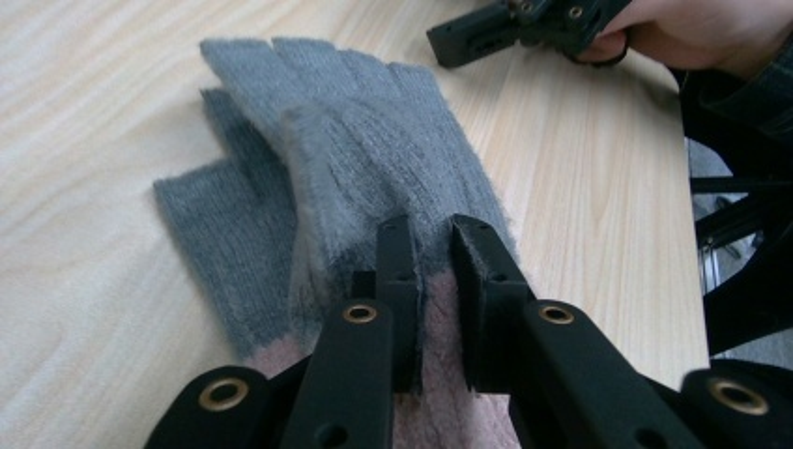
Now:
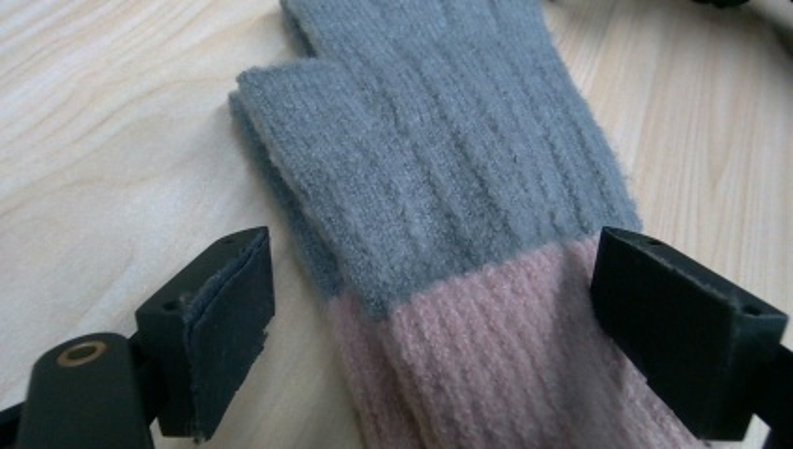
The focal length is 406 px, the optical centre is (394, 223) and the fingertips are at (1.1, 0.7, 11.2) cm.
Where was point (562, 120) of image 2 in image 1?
[452, 173]
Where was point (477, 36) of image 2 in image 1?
[385, 97]
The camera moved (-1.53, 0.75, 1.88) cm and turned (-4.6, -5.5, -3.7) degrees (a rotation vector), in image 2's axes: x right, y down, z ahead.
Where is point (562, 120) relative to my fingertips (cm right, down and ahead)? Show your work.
In image 1: (452, 173)
Lens distortion: small
Corrected for the turn = (452, 173) rotated by (4.6, 5.5, 3.7) degrees = (498, 143)
Disparity in x = 498 - 562 = -64 px
Pixels from centre = 498 - 394 = 104 px
Depth = (focal length * move right - pixels from centre * move ahead) / disparity = (406 * (-1.53) - 104 * 1.88) / (-64) = (-621.18 - 195.52) / (-64) = -816.7 / (-64) = 12.8 cm
Right of the camera = (x - centre x) * depth / focal length = (562 - 394) * 12.8 / 406 = 5.3 cm
Down from the camera = (y - centre y) * depth / focal length = (120 - 223) * 12.8 / 406 = -3.2 cm
Offset = (right, down, depth) - fingertips = (5.3, -3.2, 12.8) - (1.1, 0.7, 11.2) = (4.2, -3.9, 1.6) cm
If I closed now, would that point be between the fingertips? no
